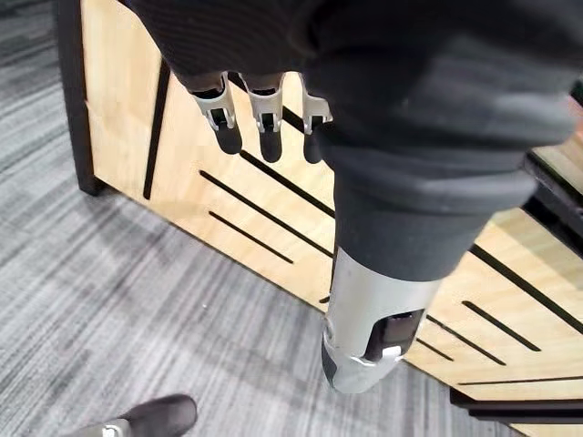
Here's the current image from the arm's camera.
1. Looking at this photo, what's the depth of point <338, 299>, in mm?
80 mm
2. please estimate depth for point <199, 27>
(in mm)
62 mm
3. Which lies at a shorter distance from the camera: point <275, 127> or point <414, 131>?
point <414, 131>
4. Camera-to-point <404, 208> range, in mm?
54 mm
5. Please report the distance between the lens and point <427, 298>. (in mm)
70 mm
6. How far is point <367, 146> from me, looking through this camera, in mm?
52 mm
